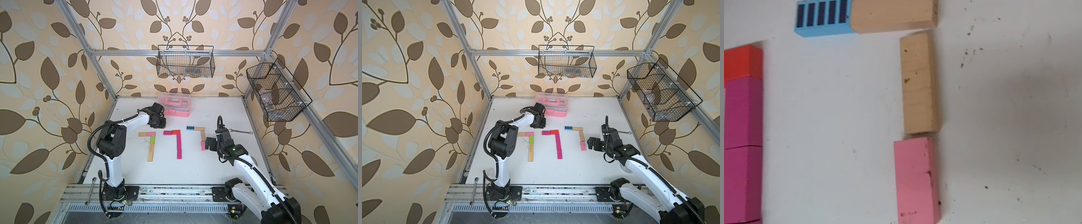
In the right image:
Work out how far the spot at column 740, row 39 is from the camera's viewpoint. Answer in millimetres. 319
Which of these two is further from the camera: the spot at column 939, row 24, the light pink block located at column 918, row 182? spot at column 939, row 24
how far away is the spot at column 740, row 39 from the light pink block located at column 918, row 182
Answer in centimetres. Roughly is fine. 24
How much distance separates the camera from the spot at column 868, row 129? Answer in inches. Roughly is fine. 10
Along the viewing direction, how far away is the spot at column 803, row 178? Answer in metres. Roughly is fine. 0.26
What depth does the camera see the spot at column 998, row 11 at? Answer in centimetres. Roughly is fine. 22
